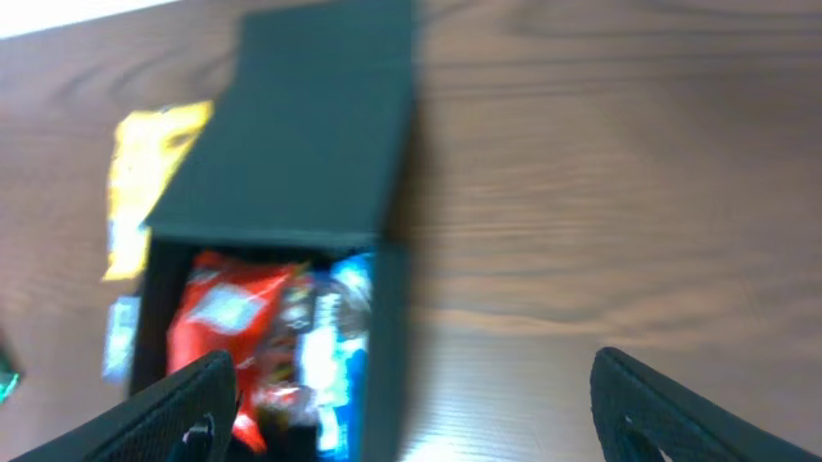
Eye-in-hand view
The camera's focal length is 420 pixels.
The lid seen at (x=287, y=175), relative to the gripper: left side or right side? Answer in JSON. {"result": "left"}
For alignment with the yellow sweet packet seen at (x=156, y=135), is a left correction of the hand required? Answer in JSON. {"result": true}
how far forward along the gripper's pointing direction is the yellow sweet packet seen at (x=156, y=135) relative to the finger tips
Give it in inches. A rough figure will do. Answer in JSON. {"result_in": 13}
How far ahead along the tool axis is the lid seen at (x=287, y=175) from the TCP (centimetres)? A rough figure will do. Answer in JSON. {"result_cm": 24}
